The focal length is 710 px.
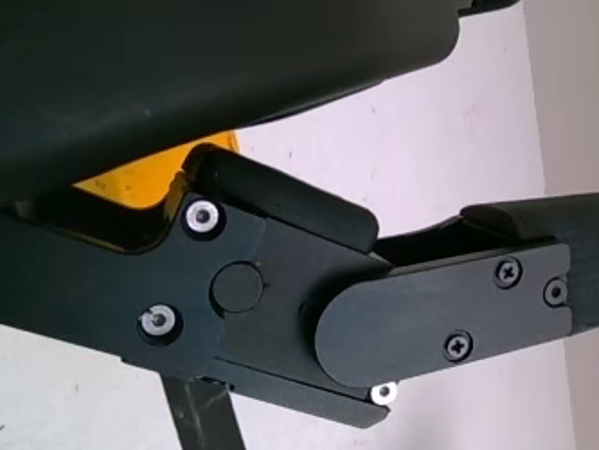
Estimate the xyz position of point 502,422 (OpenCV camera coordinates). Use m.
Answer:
(0.140, 0.136, 0.476)

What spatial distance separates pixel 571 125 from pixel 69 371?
47.4cm

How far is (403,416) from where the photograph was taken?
352 mm

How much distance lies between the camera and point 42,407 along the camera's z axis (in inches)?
7.41

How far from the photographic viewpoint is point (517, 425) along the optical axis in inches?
19.79

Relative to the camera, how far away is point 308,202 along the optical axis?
0.083m

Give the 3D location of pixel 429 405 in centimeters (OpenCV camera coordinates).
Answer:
(7.0, 9.8, 37.7)

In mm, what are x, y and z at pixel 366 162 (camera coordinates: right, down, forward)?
(32, -29, 334)

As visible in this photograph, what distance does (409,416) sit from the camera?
35.5 centimetres

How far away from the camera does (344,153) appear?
31.6 cm

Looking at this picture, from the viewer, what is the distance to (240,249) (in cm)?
8.0

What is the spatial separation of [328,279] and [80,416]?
136mm

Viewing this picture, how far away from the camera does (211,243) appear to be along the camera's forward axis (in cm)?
7.9

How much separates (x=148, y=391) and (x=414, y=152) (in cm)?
21.2

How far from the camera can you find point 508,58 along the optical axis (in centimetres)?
51.4
